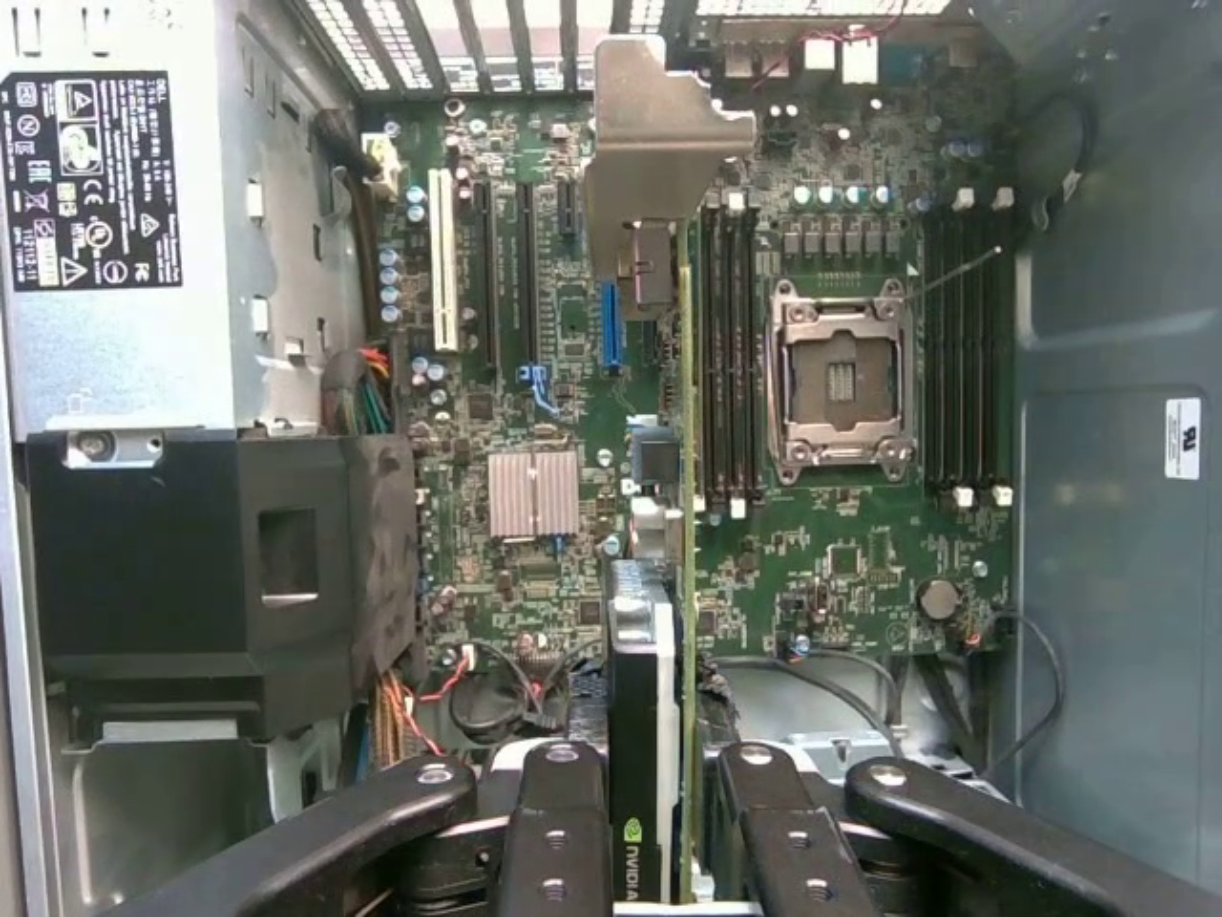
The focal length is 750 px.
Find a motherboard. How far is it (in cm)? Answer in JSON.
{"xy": [850, 268], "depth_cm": 38.0}
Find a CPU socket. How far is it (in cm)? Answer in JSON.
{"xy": [837, 354], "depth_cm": 38.0}
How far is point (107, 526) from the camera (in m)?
0.230
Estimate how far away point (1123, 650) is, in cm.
31.2
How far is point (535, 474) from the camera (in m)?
0.376
